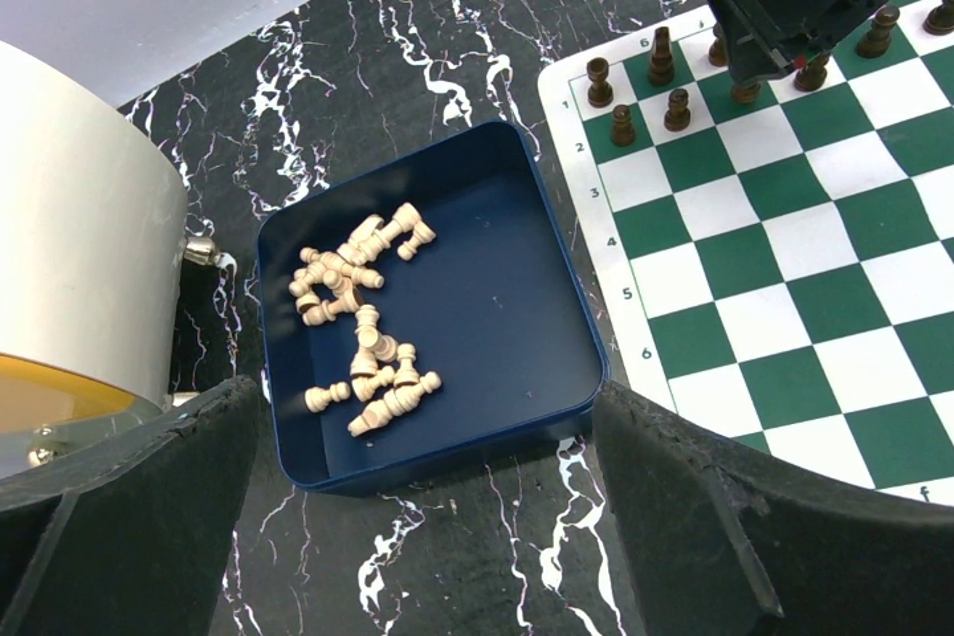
Which is closer to your fingertips, the dark blue shallow box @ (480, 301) or the board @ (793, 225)? The dark blue shallow box.
